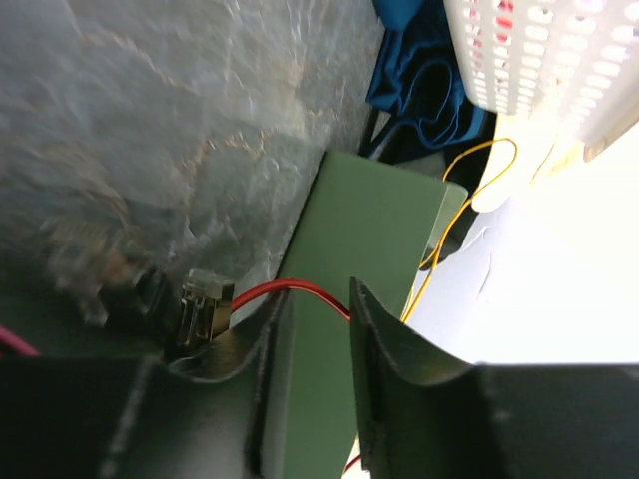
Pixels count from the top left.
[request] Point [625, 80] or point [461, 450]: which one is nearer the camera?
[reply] Point [461, 450]
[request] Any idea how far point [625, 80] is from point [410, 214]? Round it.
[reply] 3 inches
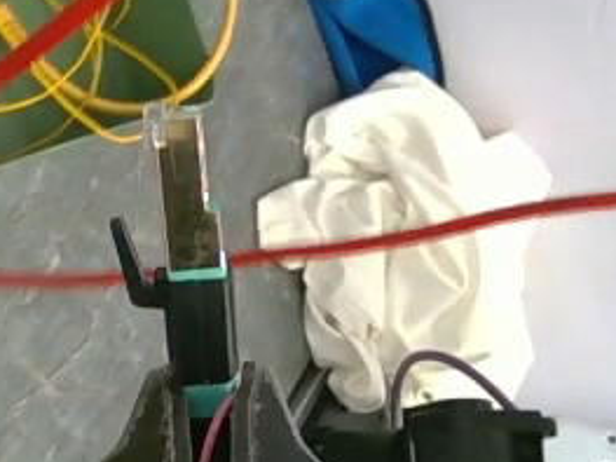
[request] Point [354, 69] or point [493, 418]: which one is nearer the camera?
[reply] Point [493, 418]
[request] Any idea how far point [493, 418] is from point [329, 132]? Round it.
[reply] 10 inches
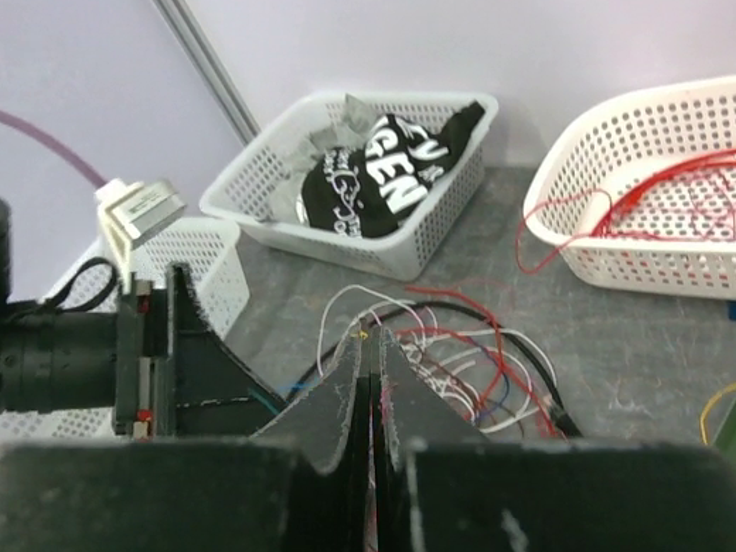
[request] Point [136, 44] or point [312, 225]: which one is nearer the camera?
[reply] Point [312, 225]
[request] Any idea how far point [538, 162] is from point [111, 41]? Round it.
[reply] 24 inches
